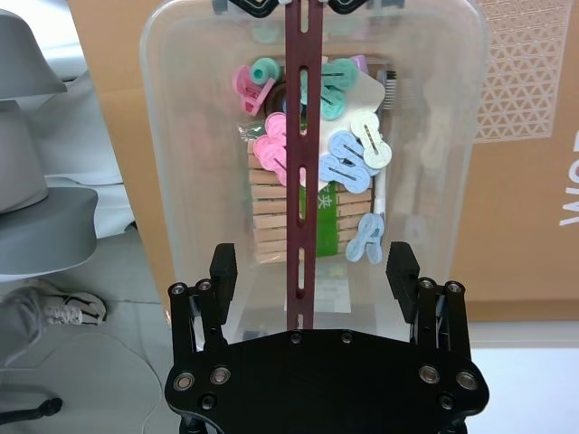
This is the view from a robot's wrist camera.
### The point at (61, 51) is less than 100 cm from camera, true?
Yep.

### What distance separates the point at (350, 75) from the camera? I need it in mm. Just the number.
287

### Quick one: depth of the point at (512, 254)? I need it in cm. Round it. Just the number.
38

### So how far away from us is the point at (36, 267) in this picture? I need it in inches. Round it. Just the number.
15

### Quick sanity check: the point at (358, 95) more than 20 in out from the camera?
Nope.

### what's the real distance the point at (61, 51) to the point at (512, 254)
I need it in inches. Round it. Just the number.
25

